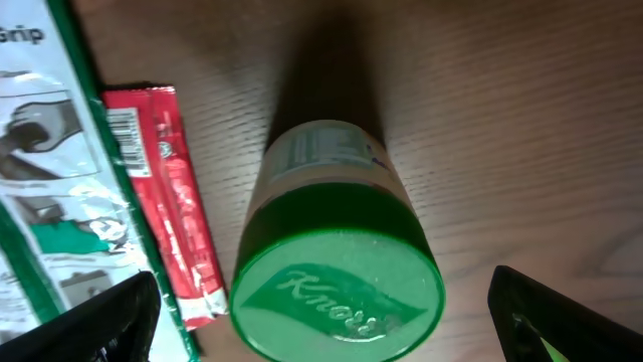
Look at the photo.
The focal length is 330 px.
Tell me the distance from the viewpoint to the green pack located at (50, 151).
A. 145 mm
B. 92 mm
A

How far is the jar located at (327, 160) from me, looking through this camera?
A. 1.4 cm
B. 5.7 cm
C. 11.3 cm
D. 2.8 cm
C

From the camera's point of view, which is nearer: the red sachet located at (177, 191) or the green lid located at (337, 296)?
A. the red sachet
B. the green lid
B

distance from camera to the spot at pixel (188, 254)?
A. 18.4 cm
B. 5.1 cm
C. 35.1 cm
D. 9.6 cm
A

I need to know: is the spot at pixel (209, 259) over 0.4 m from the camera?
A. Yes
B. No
B

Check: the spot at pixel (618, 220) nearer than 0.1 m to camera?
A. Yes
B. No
B

